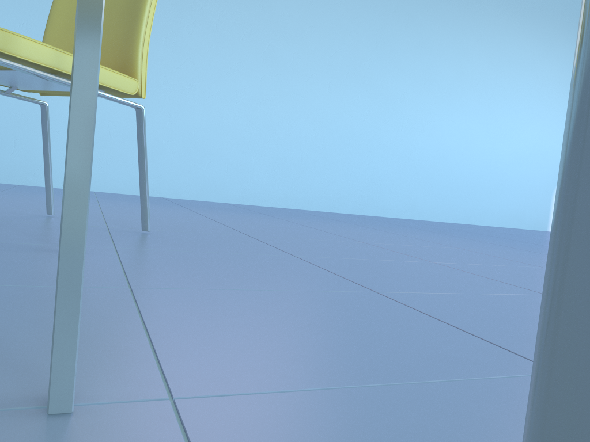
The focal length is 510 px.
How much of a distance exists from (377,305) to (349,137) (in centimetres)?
285

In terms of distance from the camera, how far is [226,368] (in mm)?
436

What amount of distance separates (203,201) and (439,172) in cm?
175

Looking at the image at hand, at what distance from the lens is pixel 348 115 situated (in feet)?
11.4

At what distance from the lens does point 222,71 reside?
317cm

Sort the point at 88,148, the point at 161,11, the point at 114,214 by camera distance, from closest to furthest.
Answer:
1. the point at 88,148
2. the point at 114,214
3. the point at 161,11

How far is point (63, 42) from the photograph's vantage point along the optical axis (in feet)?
4.36

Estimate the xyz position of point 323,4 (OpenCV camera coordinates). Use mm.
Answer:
(187, -1425, 3357)

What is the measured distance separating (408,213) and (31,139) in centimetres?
248

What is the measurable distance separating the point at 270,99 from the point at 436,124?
1.26 m

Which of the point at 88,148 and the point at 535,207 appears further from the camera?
the point at 535,207

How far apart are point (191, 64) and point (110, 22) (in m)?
1.90

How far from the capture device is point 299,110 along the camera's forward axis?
3.36 meters

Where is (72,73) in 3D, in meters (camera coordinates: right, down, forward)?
(-0.13, -0.09, 0.31)

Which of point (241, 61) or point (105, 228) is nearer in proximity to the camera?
point (105, 228)

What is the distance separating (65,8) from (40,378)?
1249mm

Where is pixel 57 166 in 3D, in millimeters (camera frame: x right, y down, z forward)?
(-1358, -314, 2920)

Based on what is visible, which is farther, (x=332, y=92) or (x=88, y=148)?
(x=332, y=92)

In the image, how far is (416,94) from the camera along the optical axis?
143 inches

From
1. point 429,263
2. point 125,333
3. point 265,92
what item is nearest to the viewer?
point 125,333

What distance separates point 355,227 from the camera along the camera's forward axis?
2.32m

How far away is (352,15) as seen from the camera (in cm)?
344

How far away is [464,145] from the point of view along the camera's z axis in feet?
12.5
